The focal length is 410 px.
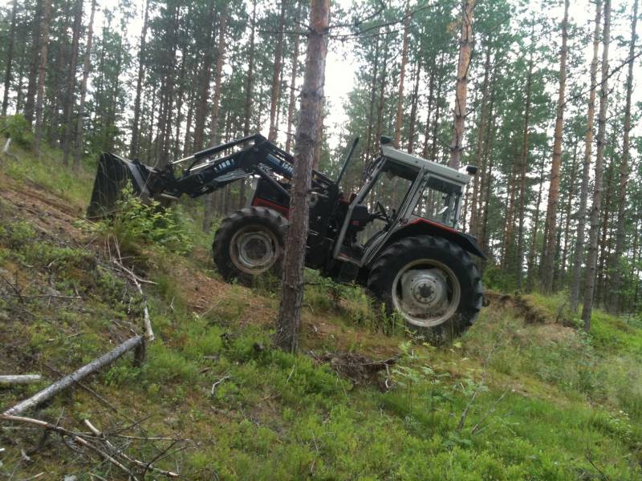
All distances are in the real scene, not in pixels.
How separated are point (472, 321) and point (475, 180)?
626 inches

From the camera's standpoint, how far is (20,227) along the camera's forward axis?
171 inches

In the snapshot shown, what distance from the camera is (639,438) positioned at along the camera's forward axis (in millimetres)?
4074

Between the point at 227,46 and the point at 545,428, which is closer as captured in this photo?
the point at 545,428

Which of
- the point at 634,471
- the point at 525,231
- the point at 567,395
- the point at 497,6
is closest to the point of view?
the point at 634,471

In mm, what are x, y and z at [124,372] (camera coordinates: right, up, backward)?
(-1366, -919, -2871)

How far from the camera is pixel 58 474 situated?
1900 millimetres

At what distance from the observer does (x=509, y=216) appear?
20000 millimetres

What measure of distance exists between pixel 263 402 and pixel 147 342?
3.55 ft

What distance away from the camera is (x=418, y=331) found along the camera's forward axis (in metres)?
5.62

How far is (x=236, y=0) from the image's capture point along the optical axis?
53.7ft

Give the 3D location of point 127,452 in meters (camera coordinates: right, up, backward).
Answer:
(-1.04, -1.14, -2.21)

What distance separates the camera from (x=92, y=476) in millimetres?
1941

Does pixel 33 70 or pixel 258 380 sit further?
pixel 33 70

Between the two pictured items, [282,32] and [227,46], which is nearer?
[282,32]

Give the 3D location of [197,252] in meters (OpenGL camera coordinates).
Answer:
(-2.31, -0.23, -7.74)

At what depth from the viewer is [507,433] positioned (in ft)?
11.4

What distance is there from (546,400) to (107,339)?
4574 millimetres

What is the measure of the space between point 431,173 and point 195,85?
18.5m

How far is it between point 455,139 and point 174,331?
281 inches

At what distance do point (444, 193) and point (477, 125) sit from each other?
17.7 m

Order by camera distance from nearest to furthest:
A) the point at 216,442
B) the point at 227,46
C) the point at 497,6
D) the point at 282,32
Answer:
1. the point at 216,442
2. the point at 282,32
3. the point at 497,6
4. the point at 227,46

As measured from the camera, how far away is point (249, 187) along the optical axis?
27.7 meters
